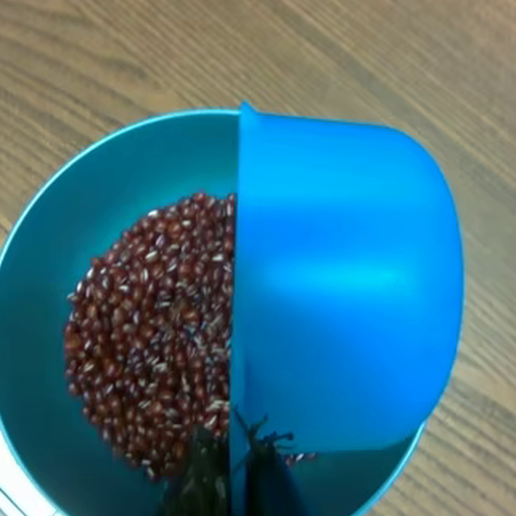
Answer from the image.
<question>With col = int(2 * x / width), which index would the bowl at (166, 158) get, column 0 or column 1?
1. column 0 2. column 1</question>
<answer>1. column 0</answer>
<question>Would you need to subtract from the bowl at (166, 158)'s x-coordinate to reach the centre's x?
1. yes 2. no</question>
<answer>2. no</answer>
